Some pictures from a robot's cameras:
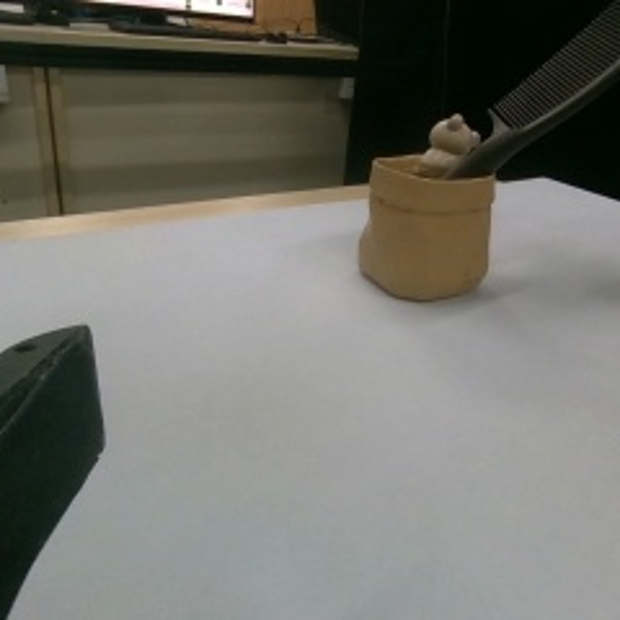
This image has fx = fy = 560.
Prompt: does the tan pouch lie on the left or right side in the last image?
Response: Right.

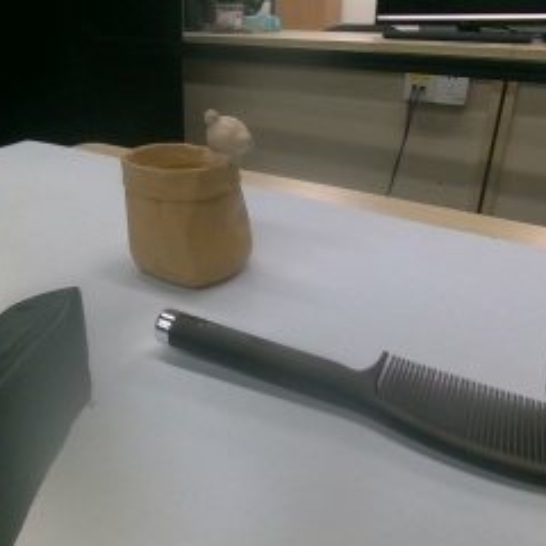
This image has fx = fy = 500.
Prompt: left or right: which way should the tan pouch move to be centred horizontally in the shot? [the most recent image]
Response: Right.

